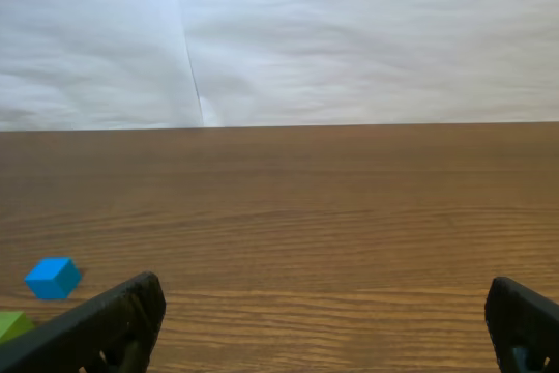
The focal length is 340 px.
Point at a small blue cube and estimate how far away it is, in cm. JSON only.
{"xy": [53, 278], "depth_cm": 30.0}
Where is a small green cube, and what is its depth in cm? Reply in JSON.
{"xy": [11, 322], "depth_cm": 25.8}
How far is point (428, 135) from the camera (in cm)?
58.1
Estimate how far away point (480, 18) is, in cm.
52.2
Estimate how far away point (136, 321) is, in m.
0.086
